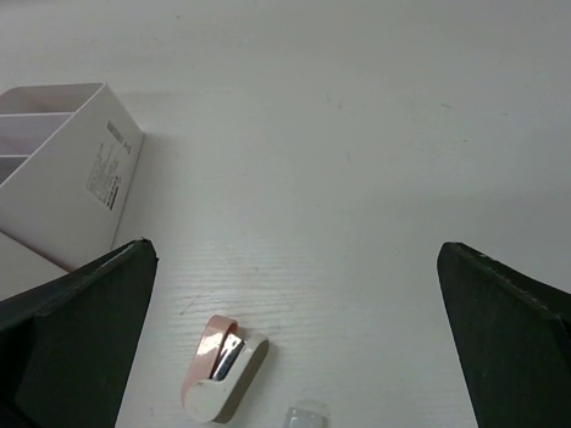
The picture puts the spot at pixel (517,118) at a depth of 37.2 centimeters.
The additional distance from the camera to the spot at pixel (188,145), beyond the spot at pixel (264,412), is 10.7 centimeters.
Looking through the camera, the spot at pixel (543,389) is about 8.6 centimeters away.
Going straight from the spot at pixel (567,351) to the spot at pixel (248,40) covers 44.2 centimeters.
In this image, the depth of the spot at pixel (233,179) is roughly 40.1 centimeters.
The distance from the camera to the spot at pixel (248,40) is 46.6 centimeters.
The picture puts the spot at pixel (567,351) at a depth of 7.8 centimeters.
